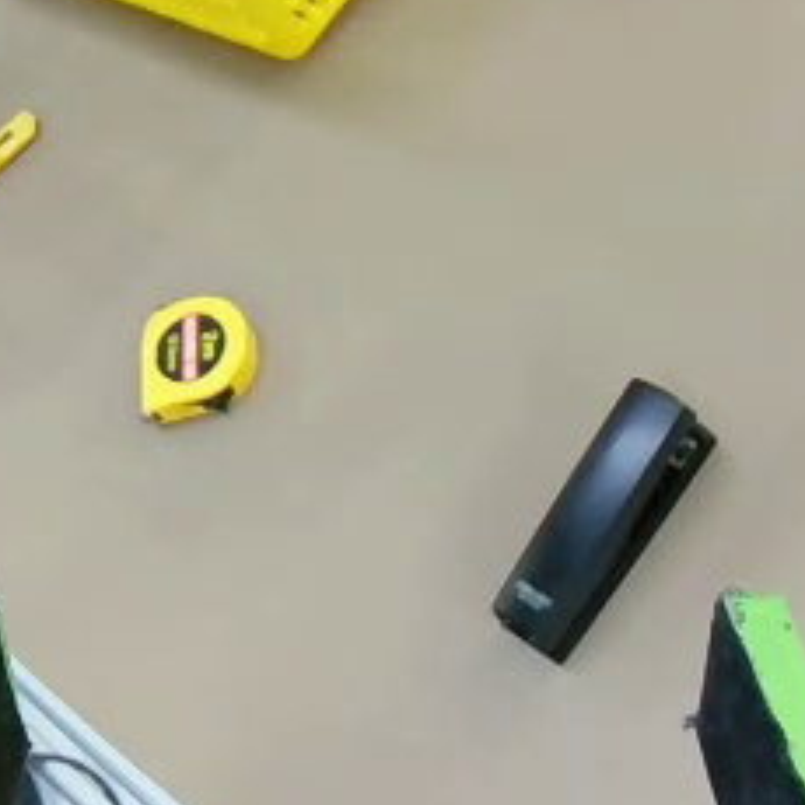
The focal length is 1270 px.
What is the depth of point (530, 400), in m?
0.575
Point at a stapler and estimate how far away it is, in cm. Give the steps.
Location: (607, 519)
Endpoints: (521, 641), (680, 402)
Apparent span = √((680 − 521)² + (641 − 402)²) = 287 px
True span ≈ 11.5 cm
Depth = focal length × true span / apparent span = 1270 × 11.5 / 287 = 50.9 cm
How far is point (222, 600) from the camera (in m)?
0.576
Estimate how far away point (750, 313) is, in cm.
55.7
